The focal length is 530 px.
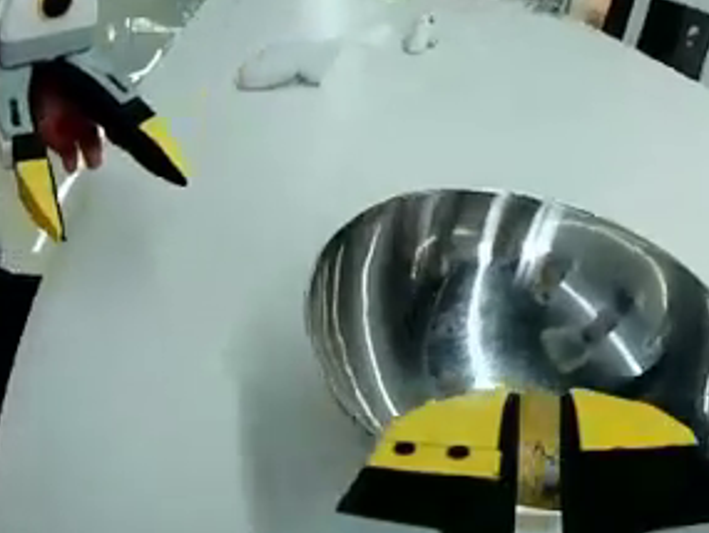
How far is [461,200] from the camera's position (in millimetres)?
285

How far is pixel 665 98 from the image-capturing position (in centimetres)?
87.1

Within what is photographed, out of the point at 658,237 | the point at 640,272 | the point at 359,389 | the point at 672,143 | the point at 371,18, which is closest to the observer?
the point at 359,389

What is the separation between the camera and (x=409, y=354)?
0.244 metres

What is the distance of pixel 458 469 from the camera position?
82 mm

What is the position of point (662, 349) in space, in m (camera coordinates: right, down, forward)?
(0.139, 0.046, 0.215)

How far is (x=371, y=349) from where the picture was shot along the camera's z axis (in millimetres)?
225

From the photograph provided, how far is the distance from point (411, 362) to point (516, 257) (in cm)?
8.6

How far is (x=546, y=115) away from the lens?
2.237ft

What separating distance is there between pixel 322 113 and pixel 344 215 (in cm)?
20.9

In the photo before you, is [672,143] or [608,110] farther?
[608,110]

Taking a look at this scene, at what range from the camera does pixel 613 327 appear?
235 millimetres

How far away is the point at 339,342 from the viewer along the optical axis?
211 millimetres

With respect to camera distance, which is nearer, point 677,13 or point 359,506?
point 359,506

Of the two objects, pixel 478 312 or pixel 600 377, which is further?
pixel 478 312

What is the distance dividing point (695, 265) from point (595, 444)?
417mm

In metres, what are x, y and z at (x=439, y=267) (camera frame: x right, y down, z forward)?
(0.045, 0.001, 0.278)

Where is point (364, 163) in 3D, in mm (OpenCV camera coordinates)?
(9, -100, 508)

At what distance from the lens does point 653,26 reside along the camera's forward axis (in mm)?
2385

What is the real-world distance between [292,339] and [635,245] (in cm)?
20.7

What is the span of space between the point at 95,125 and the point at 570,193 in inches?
17.74

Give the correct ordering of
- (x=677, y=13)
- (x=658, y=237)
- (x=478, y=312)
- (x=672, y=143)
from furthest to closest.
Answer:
(x=677, y=13) > (x=672, y=143) > (x=658, y=237) > (x=478, y=312)

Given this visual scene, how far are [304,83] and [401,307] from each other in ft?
1.600
